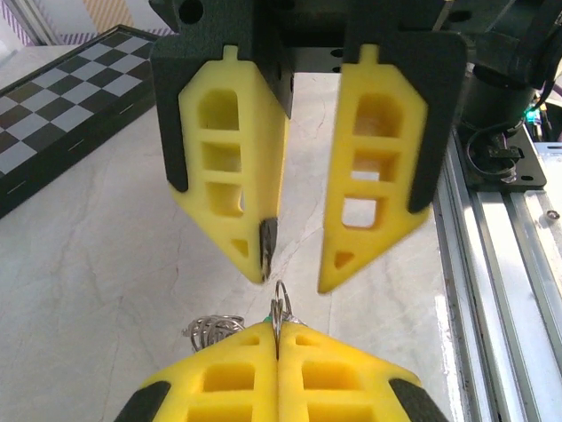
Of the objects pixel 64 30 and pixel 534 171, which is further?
pixel 64 30

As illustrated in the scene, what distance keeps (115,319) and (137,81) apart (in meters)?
0.32

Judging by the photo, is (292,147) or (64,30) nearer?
(292,147)

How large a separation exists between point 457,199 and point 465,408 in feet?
0.61

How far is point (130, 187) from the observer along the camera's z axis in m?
0.40

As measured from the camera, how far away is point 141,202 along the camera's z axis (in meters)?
0.38

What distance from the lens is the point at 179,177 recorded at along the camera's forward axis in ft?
0.31

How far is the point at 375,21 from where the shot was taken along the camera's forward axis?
0.07 m

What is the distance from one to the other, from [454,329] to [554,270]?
0.10 m

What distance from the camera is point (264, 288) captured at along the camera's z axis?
0.30 m

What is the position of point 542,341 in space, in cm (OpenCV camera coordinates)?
(19.2, 9.6, 25.6)

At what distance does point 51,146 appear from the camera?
39.6 cm

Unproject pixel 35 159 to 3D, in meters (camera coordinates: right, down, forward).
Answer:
(-0.278, -0.058, 0.387)

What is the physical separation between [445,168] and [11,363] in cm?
44.5

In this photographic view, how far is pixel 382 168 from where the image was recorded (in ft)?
0.30

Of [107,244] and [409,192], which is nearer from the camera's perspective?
[409,192]

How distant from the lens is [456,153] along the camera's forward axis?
0.37m

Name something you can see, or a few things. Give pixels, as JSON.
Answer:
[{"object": "keyring", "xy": [279, 310]}]
